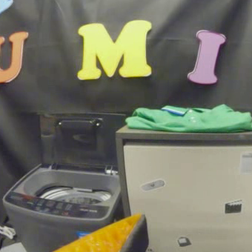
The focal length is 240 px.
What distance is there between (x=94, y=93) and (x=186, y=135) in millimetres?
744

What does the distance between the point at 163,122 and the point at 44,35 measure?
3.139 feet

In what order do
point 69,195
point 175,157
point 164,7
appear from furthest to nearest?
point 164,7 > point 69,195 > point 175,157

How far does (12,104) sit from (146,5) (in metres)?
0.917

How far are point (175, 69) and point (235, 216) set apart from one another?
80.7 centimetres

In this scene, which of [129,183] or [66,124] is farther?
[66,124]

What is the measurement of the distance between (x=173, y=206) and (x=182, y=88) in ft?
2.351

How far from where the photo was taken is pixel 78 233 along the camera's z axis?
22.14 inches

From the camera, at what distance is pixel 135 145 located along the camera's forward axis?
0.539 metres

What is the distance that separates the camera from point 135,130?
0.560 metres

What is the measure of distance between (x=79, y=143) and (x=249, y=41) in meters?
0.929

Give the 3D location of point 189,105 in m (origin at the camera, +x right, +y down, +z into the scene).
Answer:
(0.301, -0.113, 1.111)

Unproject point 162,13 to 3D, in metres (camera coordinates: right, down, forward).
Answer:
(0.135, -0.621, 1.035)

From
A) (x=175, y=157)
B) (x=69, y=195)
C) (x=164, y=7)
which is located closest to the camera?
(x=175, y=157)

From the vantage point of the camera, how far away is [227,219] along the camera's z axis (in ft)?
1.736

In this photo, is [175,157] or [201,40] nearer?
[175,157]

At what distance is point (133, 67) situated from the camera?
3.626 ft

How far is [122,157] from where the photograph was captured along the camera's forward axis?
550 millimetres

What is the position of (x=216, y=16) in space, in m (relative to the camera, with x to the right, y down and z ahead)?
(0.398, -0.625, 0.991)

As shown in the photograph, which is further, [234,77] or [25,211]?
[234,77]

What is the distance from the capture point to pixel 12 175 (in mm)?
1326

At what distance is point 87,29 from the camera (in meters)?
1.105

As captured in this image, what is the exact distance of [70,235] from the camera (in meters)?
0.571
